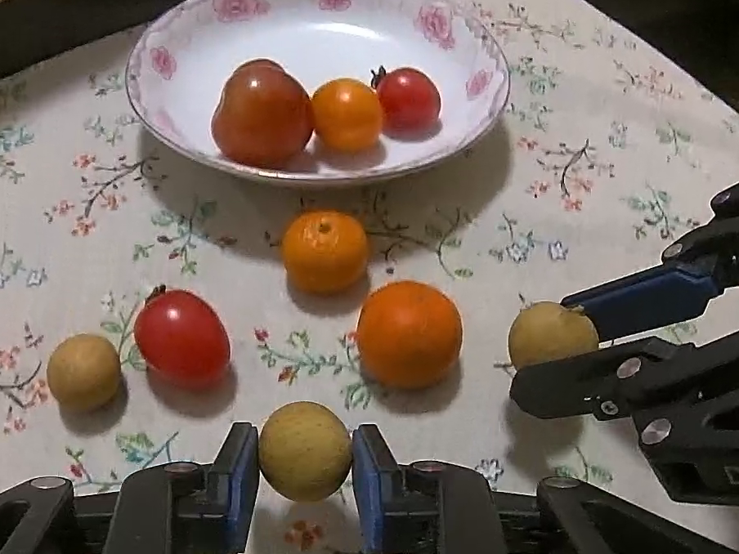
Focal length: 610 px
> Suppose scene points in front of the lens get negative z values. Which object's z is the maximum of the two, the tan round fruit at 303,438 or the orange tomato at 344,106?
the tan round fruit
> If the frame stays fixed, which way must the picture move to put the small red tomato at 181,334 in the centre, left or right?
right
> If the arm must stay on the far side of the orange tomato at 344,106 from the small red tomato at 181,334, which side of the orange tomato at 344,106 should it be on, left or right?
right
